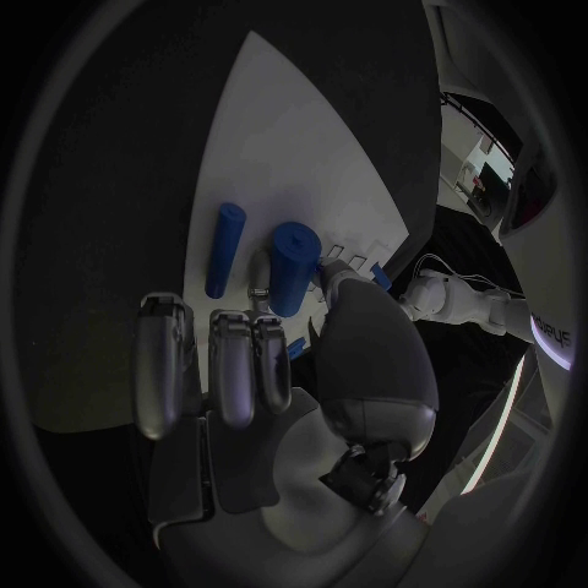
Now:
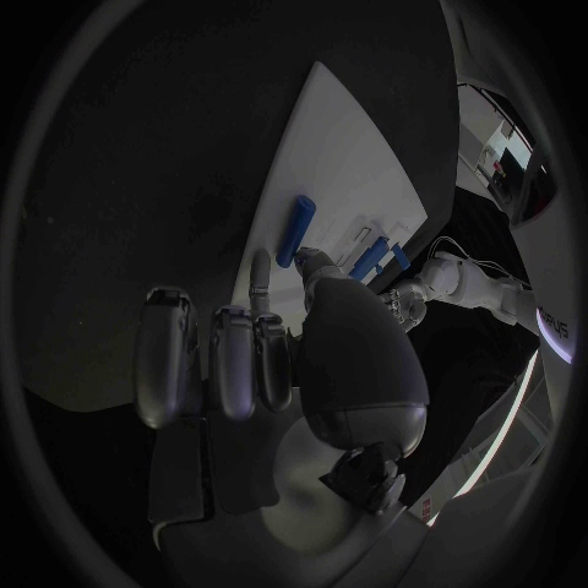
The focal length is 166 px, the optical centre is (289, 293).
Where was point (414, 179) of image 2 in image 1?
[394, 192]
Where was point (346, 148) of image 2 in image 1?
[305, 148]
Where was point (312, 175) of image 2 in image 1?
[263, 182]
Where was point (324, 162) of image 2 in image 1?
[276, 165]
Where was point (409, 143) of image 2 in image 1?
[387, 149]
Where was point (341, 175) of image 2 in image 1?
[301, 183]
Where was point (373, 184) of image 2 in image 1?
[344, 195]
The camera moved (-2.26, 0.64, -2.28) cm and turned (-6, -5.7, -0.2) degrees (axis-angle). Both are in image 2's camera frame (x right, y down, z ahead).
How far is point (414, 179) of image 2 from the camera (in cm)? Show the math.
Match in image 1: (394, 192)
Lens distortion: too large to triangulate
Depth by eye ≈ 16.3 cm
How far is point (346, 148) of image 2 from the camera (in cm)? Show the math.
Match in image 1: (305, 148)
Lens distortion: too large to triangulate
Depth by eye ≈ 9.6 cm
